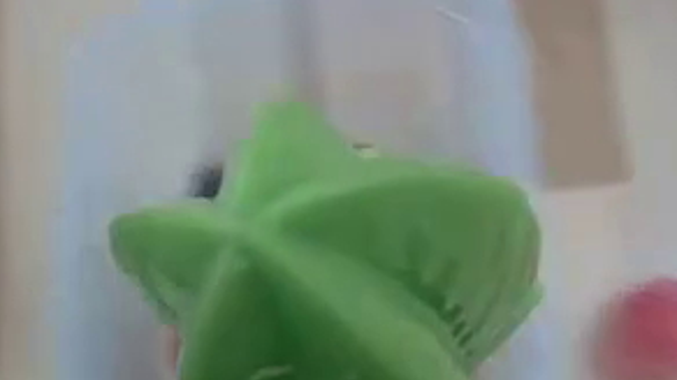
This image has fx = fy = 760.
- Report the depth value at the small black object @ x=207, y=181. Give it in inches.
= 9.9
